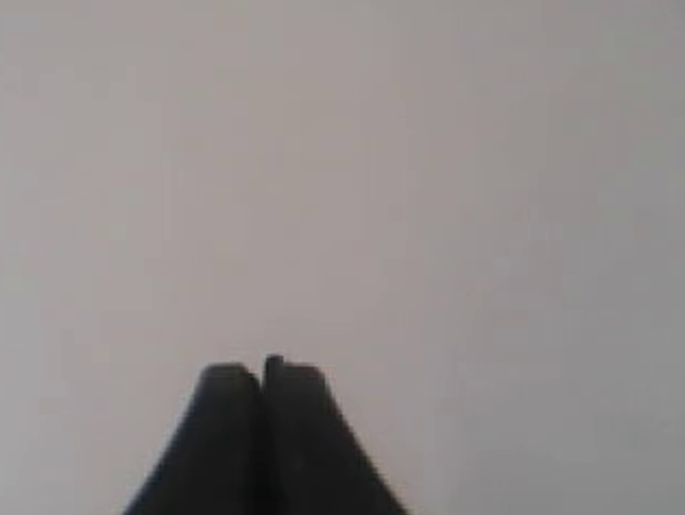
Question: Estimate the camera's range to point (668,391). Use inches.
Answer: Maybe 10.5 inches.

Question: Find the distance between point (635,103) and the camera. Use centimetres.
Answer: Somewhere near 33.6 centimetres.

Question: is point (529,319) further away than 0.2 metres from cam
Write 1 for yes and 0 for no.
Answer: 1

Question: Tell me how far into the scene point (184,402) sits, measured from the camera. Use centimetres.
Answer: Close to 25.9 centimetres.

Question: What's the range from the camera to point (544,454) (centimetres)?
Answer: The camera is 25.4 centimetres from point (544,454).

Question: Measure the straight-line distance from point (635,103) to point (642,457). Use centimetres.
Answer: About 12.5 centimetres, straight-line.

